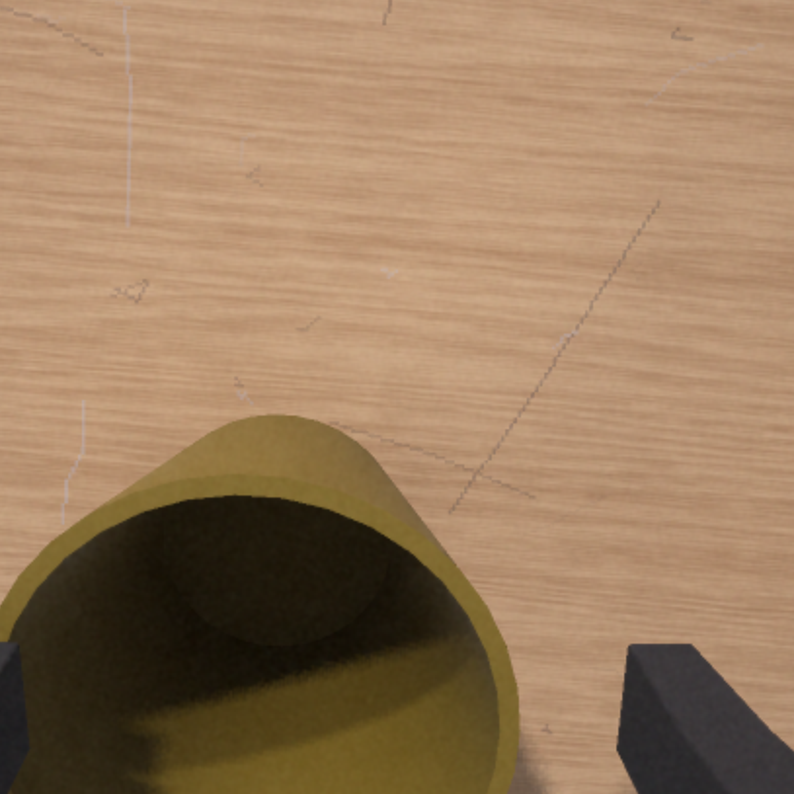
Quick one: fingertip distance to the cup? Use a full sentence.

The gap from the gripper tips to the cup is around 0.075 metres.

